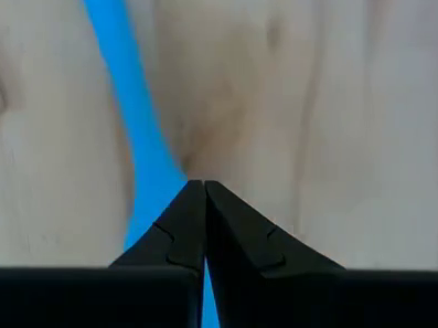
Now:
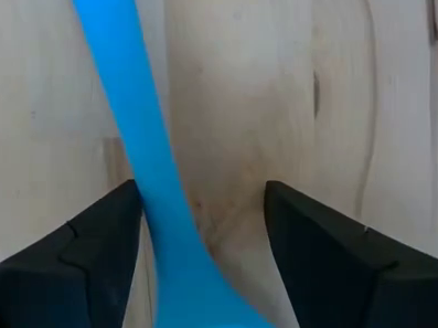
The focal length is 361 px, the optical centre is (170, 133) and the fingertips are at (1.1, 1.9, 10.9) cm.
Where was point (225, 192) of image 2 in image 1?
[200, 115]
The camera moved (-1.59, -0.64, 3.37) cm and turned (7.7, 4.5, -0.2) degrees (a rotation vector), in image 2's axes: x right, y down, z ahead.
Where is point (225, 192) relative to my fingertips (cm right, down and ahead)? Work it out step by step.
Match in image 1: (200, 115)
Lens distortion: small
With the camera's turn undone = (200, 115) rotated by (-7.7, -4.5, 0.2) degrees = (172, 164)
Shift in x = 172 - 225 = -53 px
Pixels from centre = 172 - 170 = 2 px
Depth = (focal length × move right - pixels from centre × move ahead) / shift = (361 × (-1.59) - 2 × 3.37) / (-53) = (-573.99 - 6.74) / (-53) = -580.73 / (-53) = 11.0 cm
Right of the camera = (x - centre x) × depth / focal length = (225 - 170) × 11.0 / 361 = 1.7 cm
Down from the camera = (y - centre y) × depth / focal length = (192 - 133) × 11.0 / 361 = 1.8 cm
Offset = (right, down, depth) - fingertips = (1.7, 1.8, 11.0) - (1.1, 1.9, 10.9) = (0.6, -0.1, 0.1) cm
Would closing now pinch that exact spot? yes
